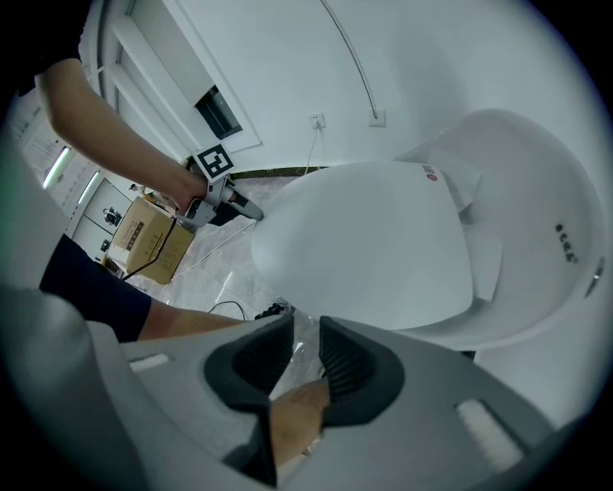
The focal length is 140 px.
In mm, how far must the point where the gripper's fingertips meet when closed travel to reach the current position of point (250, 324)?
38

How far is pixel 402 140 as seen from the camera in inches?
23.46

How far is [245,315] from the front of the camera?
0.722 metres

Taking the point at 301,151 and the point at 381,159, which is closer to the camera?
the point at 381,159

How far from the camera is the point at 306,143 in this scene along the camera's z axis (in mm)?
882

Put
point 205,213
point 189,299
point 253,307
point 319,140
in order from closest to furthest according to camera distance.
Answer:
1. point 205,213
2. point 253,307
3. point 319,140
4. point 189,299

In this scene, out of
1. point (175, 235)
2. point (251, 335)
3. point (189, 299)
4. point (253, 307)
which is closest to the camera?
point (251, 335)

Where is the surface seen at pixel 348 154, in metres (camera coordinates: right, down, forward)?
(0.267, -0.588, 0.838)

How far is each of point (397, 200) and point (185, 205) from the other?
38.5 cm

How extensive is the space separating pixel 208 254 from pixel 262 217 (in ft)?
3.435

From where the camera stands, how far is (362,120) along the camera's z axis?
0.607m

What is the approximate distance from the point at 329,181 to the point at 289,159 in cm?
94.8

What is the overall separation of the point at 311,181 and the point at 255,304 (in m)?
0.686

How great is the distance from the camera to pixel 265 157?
114.9 cm

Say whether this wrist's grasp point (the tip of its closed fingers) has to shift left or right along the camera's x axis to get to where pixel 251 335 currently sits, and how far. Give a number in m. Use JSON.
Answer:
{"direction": "left", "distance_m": 0.023}

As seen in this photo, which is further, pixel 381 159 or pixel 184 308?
pixel 184 308

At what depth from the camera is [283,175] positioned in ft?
4.065

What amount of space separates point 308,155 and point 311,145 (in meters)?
0.093

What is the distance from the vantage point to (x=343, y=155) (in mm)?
857

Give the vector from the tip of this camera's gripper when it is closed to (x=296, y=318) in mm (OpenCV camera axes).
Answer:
(-42, 285, 514)

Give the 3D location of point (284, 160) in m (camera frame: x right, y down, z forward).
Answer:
(-0.185, -0.702, 1.098)

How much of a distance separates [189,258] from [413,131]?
75.73 inches

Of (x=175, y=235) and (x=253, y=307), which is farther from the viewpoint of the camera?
(x=175, y=235)

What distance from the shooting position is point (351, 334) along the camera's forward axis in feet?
0.252

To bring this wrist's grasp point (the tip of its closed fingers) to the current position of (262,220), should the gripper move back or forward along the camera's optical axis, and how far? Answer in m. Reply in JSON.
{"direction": "forward", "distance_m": 0.230}

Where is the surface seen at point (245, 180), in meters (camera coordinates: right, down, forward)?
(-0.696, -0.727, 1.490)

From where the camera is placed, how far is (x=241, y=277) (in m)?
0.850
